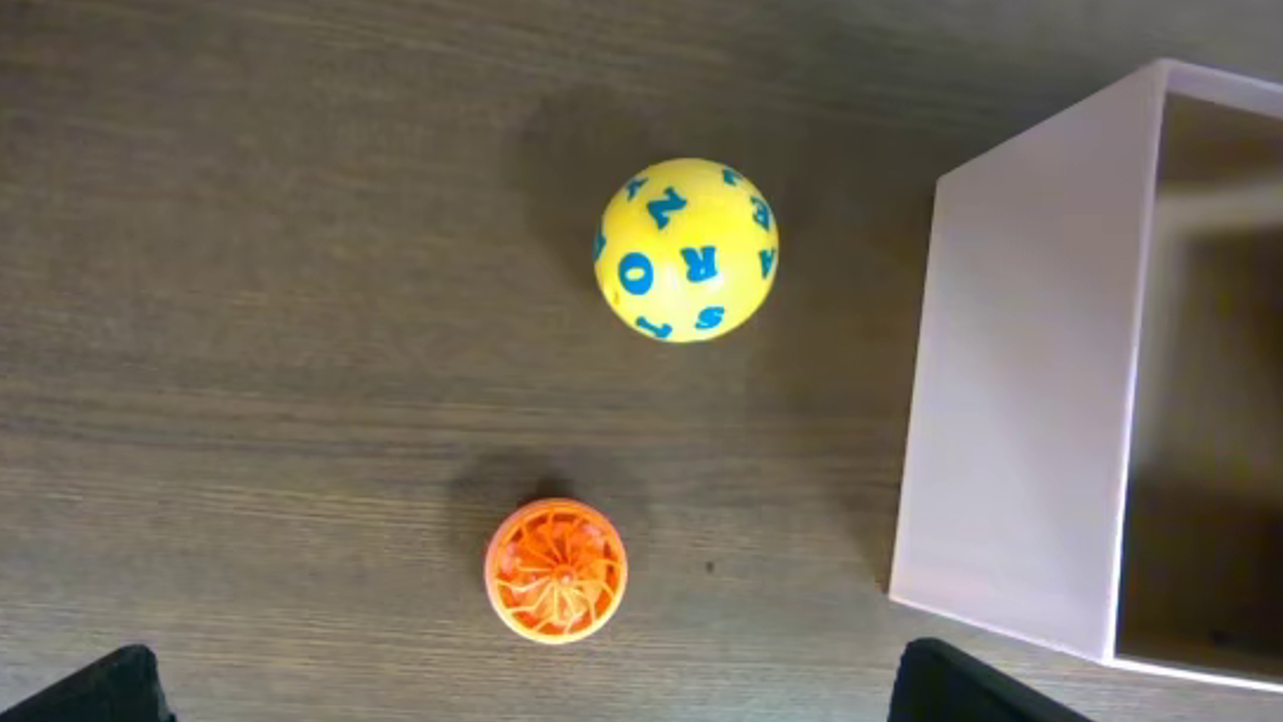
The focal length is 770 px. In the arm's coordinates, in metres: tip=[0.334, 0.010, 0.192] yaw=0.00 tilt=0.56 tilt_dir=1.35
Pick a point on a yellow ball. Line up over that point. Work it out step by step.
Yellow ball: pixel (685, 246)
Going straight down, the gripper lands at: (462, 545)
Error right in the picture ≈ 0.068 m
Error up in the picture ≈ 0.102 m
Picture right, in the arm's axes = (cos(yaw), sin(yaw)) = (cos(0.00), sin(0.00)) = (1.000, 0.000)
Picture up, in the arm's axes = (-sin(yaw), cos(yaw)) = (0.000, 1.000)
Move = error right · picture right + error up · picture up = 0.068 · (1.000, 0.000) + 0.102 · (0.000, 1.000) = (0.068, 0.102) m
Goal = tip + move = (0.334, 0.010) + (0.068, 0.102) = (0.402, 0.112) m
Length of the move = √(0.068² + 0.102²) = 0.123 m
Lined up already (within 0.02 m)? 0.123 ≥ 0.02, so no
